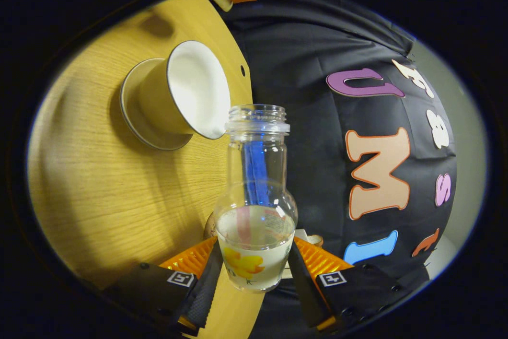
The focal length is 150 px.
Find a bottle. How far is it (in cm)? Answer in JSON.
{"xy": [256, 209], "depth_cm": 9.1}
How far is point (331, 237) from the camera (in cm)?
52.6
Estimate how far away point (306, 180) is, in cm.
56.0
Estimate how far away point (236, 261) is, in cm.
9.8
